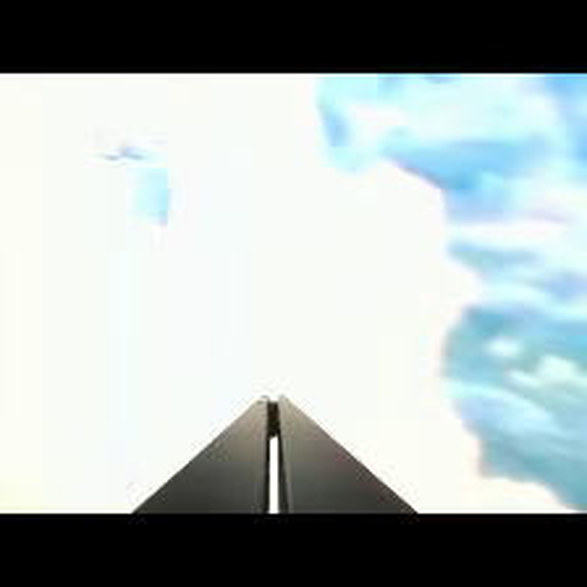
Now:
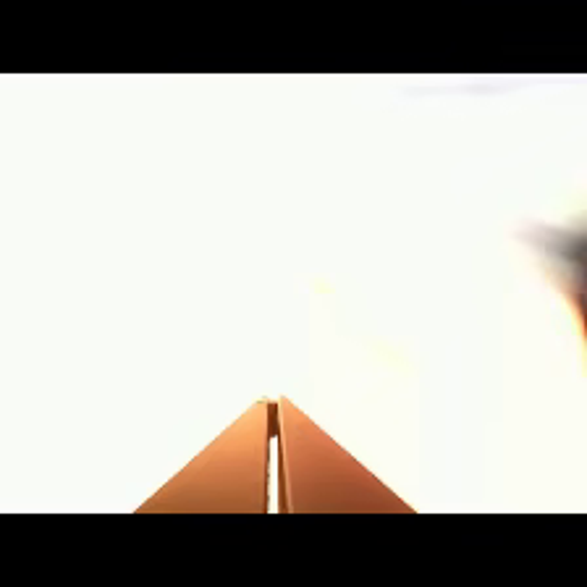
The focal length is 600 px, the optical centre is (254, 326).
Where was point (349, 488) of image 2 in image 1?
on the gripper
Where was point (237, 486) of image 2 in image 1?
moved
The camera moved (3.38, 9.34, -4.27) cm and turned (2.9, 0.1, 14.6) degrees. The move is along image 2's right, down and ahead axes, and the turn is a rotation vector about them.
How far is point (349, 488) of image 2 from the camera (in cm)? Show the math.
Match in image 1: it moves with the camera, so can't triangulate
Depth ≈ 13.3 cm
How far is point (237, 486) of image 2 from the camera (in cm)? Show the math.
Match in image 1: it moved, so can't triangulate
Depth ≈ 12.9 cm
